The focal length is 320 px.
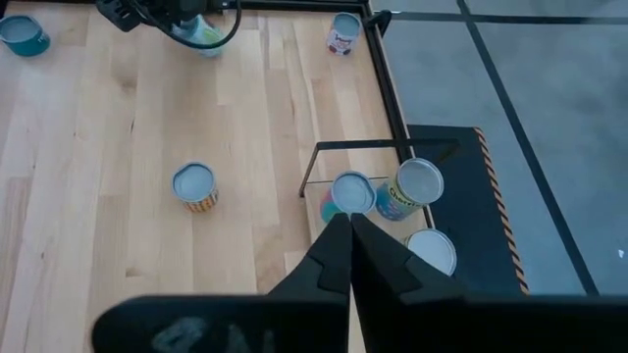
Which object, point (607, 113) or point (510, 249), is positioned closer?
point (510, 249)

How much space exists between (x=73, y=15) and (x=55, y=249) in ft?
1.522

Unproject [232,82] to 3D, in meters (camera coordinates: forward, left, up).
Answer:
(0.623, 0.161, 0.180)

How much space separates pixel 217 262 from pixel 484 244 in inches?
55.59

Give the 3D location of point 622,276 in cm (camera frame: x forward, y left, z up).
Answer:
(159.4, -156.5, -51.7)

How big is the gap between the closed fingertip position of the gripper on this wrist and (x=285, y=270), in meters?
0.423

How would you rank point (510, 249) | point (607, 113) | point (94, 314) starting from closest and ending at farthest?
point (94, 314) < point (510, 249) < point (607, 113)

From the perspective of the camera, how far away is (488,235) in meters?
1.524

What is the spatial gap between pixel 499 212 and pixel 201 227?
1553mm

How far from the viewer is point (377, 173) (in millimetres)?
599

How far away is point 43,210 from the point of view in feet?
1.573

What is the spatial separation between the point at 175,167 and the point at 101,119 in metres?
0.159

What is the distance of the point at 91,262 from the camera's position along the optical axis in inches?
18.25

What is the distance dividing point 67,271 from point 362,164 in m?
0.499

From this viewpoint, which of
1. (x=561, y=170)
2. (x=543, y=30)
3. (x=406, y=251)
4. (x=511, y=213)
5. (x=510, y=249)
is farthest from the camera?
(x=543, y=30)

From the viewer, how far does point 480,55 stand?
79.75 inches

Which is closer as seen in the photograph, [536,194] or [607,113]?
[536,194]

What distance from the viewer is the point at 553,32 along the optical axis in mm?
2239

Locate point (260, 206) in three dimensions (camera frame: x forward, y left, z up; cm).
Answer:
(53.9, 9.1, -5.5)

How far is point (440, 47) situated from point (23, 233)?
215.3 centimetres

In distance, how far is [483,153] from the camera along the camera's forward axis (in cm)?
170.2

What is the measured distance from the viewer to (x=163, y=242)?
1.610ft

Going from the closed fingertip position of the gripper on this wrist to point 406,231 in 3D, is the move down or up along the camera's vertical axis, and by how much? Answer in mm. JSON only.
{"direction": "down", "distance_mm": 76}

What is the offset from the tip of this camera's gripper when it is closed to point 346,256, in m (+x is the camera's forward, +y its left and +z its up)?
(-0.037, 0.003, 0.000)

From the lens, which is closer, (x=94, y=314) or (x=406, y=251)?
(x=406, y=251)

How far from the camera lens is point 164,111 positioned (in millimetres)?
576

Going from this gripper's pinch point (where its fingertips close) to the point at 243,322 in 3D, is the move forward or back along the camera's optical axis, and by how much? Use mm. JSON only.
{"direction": "back", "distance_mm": 76}
